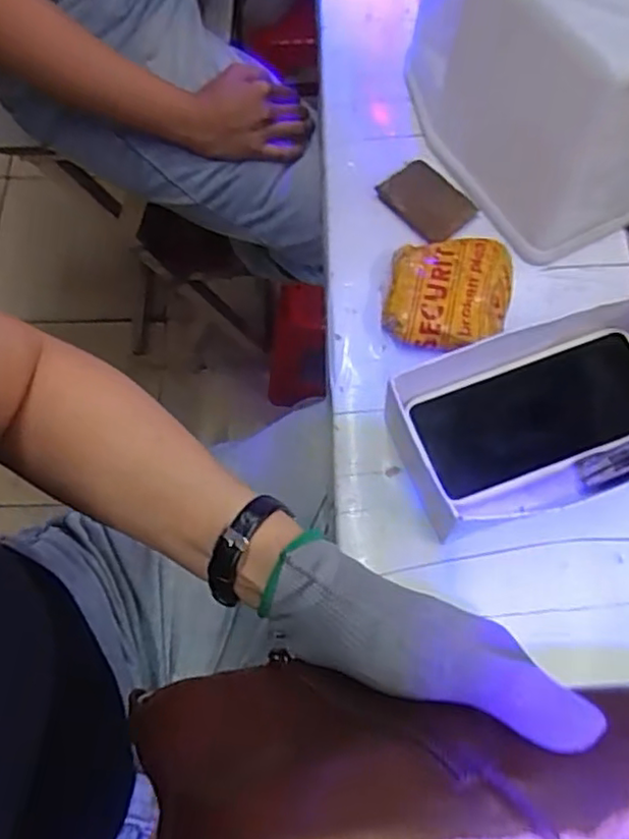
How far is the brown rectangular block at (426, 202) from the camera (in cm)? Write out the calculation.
Opposite edges: (394, 173), (458, 232)
True size ≈ 7.0 cm
Size in pixels = √((458 - 394)² + (232 - 173)²) = 87 px
Focal length ≈ 660 px
Depth = focal length × true size / size in pixels = 660 × 7.0 / 87 = 53.1 cm
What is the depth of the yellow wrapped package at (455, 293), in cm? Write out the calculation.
Opposite edges: (385, 294), (511, 293)
True size ≈ 9.2 cm
Size in pixels = √((511 - 385)² + (294 - 293)²) = 126 px
Depth = focal length × true size / size in pixels = 660 × 9.2 / 126 = 48.2 cm
